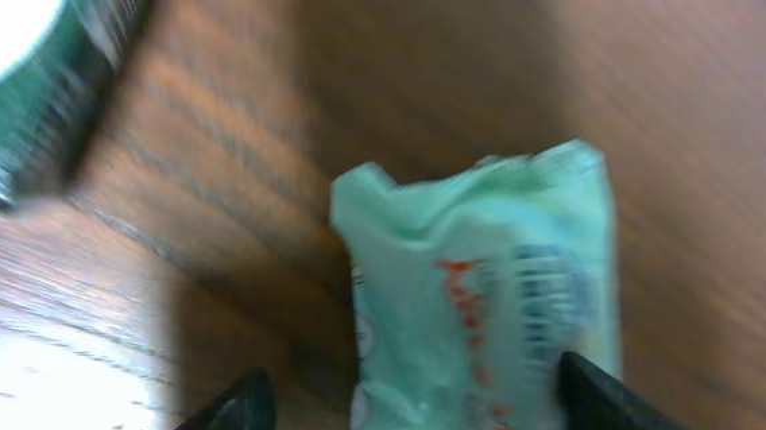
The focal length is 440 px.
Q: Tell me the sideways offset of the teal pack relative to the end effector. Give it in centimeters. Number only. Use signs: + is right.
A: 1.6
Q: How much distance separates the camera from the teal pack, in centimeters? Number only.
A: 8.9
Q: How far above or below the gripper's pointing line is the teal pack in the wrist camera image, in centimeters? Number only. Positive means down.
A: -3.3
